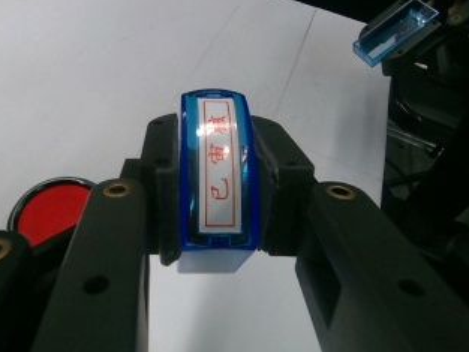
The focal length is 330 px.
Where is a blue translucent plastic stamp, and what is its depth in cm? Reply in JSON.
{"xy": [414, 14], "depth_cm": 23.4}
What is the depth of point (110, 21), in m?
0.357
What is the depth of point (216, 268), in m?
0.116
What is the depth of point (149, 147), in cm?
9.5
